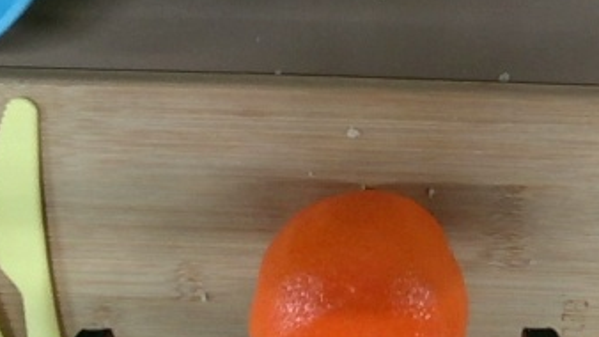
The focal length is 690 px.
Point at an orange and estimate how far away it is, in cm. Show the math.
Location: (360, 307)
Endpoints: (254, 303), (466, 303)
Span in pixels = 466 − 254 = 212 px
Physical span ≈ 6.8 cm
Distance from the camera = focal length × physical span ÷ span in pixels = 690 × 6.8 ÷ 212 = 22.1 cm
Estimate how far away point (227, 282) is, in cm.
27.0
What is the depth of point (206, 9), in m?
0.248
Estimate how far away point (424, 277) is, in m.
0.211
